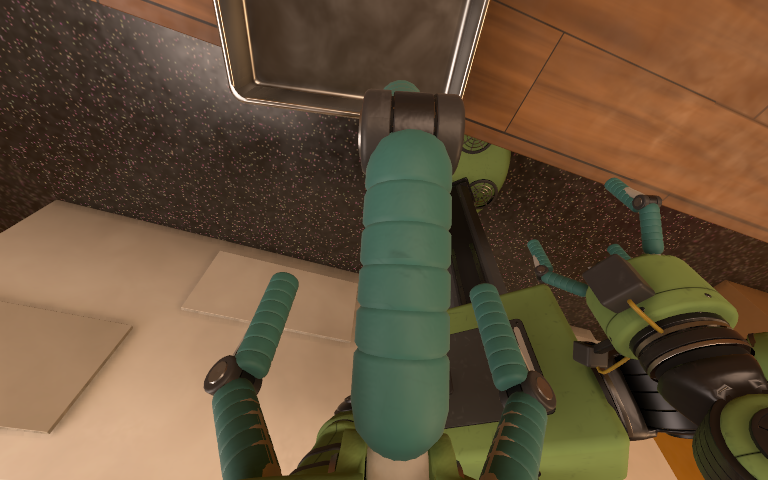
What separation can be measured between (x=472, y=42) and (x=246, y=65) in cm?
25.4

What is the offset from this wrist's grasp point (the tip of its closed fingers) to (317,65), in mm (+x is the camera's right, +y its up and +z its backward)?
(-82, 210, -220)

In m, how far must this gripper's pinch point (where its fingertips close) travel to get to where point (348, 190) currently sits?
1.347

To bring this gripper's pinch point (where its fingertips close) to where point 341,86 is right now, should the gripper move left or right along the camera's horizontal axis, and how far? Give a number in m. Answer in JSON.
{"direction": "left", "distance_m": 0.055}

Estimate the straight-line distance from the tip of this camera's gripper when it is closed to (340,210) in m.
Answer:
1.418

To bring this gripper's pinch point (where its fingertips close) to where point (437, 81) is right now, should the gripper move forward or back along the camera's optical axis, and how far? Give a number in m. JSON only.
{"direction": "forward", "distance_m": 0.228}

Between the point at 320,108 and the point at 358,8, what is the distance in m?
0.111

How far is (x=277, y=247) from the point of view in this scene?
170.1 cm

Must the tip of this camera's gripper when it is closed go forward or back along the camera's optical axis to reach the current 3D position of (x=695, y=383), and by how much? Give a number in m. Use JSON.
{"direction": "forward", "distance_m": 0.059}

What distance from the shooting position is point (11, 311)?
1091 mm

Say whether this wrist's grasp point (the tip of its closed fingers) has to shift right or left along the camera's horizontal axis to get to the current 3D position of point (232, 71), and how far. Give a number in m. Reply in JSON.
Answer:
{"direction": "left", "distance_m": 0.164}

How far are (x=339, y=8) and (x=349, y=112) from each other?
10.6 centimetres

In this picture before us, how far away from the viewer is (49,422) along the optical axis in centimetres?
91.2

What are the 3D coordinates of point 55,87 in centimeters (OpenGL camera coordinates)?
(-132.4, 61.4, -117.6)

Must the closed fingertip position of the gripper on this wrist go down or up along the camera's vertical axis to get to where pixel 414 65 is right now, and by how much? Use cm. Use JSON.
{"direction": "up", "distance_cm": 20.8}

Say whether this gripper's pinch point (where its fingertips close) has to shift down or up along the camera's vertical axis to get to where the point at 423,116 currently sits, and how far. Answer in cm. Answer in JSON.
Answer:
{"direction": "up", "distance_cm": 1.9}

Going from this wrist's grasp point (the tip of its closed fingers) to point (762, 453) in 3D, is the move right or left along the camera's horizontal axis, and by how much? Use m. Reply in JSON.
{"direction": "right", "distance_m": 0.198}

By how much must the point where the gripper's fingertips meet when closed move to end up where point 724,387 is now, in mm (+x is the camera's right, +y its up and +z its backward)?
(210, -92, -51)

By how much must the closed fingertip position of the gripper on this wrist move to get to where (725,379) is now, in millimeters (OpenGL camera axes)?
(212, -87, -52)

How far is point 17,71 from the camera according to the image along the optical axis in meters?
1.143
